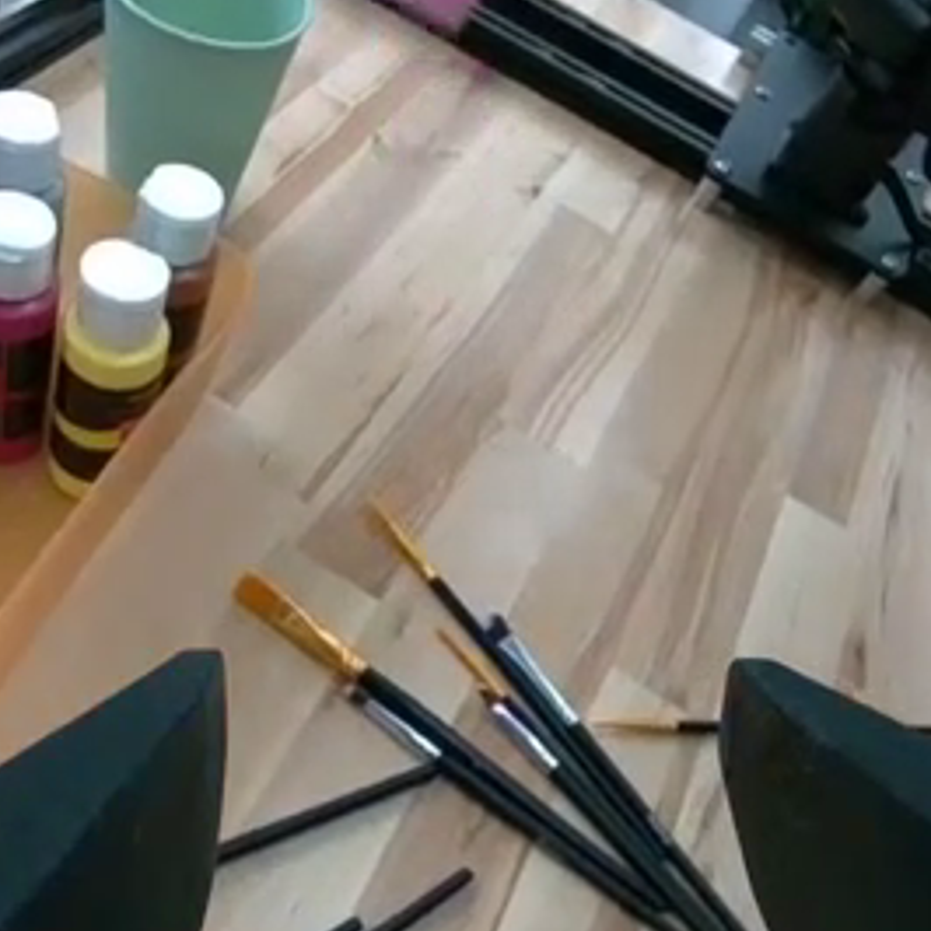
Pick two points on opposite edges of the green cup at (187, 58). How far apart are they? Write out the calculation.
True size: about 7.0 cm
Opposite edges: (105, 48), (285, 71)
Size in the image = sqrt((285 - 105)^2 + (71 - 48)^2) = 181 px
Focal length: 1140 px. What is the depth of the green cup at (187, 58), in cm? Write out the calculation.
Distance = focal length * true size / size in the image = 1140 * 7.0 / 181 = 44.1 cm
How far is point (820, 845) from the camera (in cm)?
8.6
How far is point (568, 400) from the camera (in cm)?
52.2
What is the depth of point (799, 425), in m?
0.56
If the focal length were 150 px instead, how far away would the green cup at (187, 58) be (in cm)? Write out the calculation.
Distance = focal length * true size / size in the image = 150 * 7.0 / 181 = 5.8 cm
